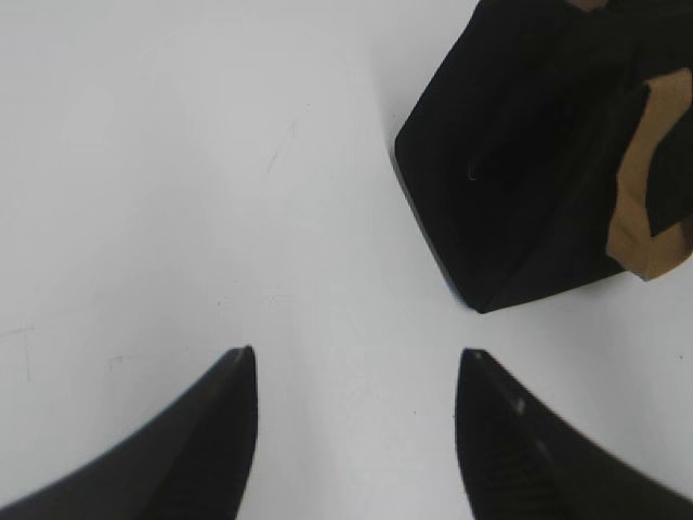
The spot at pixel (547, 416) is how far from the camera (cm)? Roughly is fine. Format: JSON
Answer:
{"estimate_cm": 9}
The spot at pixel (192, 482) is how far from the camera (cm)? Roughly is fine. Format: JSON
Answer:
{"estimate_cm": 8}
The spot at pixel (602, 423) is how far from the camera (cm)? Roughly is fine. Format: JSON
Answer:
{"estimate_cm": 35}
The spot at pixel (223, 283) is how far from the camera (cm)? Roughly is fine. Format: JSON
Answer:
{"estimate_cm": 36}
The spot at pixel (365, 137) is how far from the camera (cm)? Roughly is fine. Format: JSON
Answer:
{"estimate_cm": 42}
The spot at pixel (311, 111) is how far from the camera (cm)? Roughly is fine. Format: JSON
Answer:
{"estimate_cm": 43}
